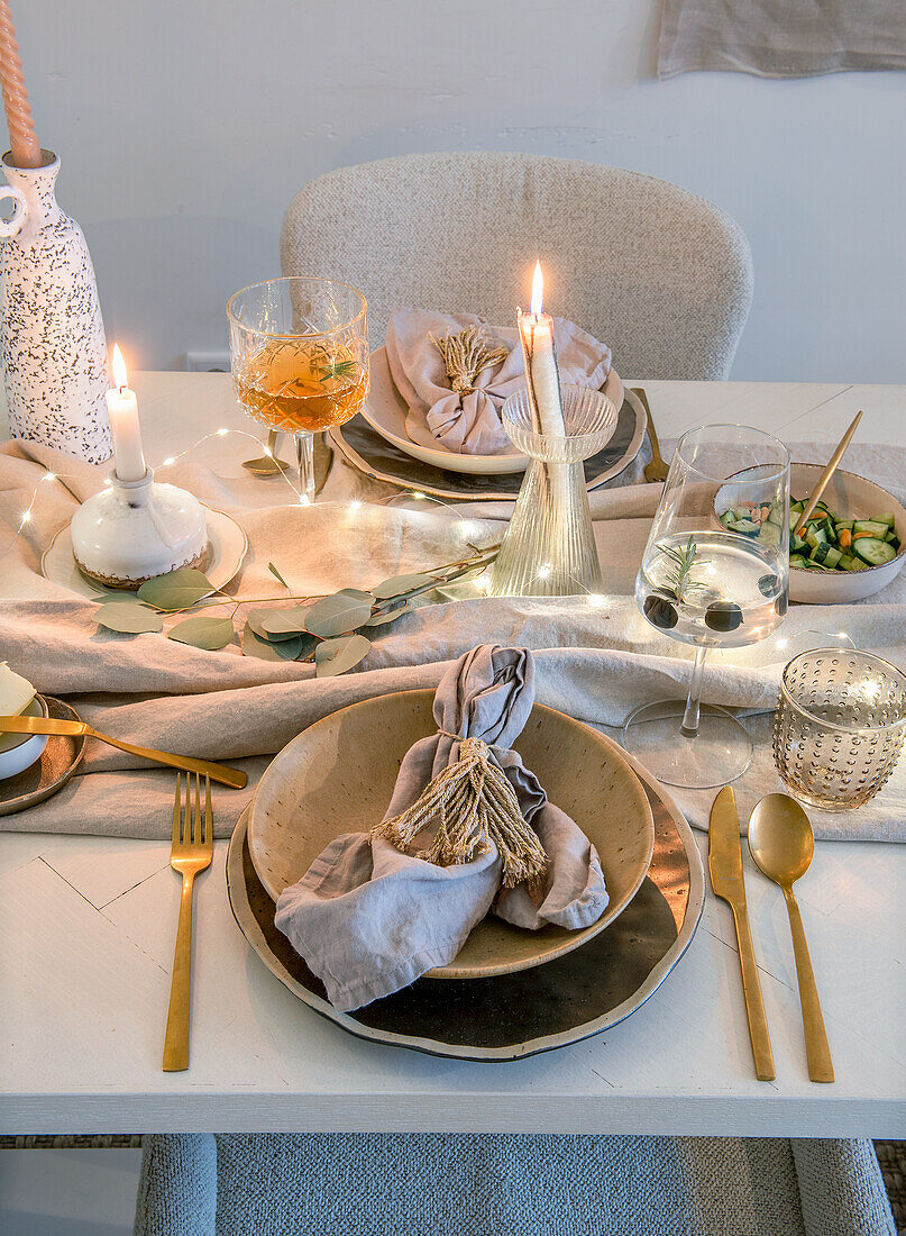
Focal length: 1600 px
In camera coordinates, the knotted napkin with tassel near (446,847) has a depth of 34.8 in.
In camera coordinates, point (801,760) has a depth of 38.8 in.
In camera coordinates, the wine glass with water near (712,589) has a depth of 39.5 in.
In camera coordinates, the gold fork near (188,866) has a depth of 37.4 in.
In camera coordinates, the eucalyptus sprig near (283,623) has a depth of 42.8 in.
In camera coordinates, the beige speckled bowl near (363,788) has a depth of 38.3 in.
